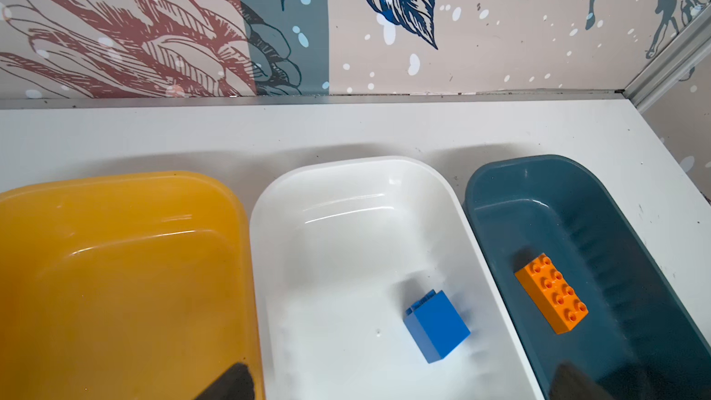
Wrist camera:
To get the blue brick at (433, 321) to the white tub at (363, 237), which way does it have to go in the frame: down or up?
up
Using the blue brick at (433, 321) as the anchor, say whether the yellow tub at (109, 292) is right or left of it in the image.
left
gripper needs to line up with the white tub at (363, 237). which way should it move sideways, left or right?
left
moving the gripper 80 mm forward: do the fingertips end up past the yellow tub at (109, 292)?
no
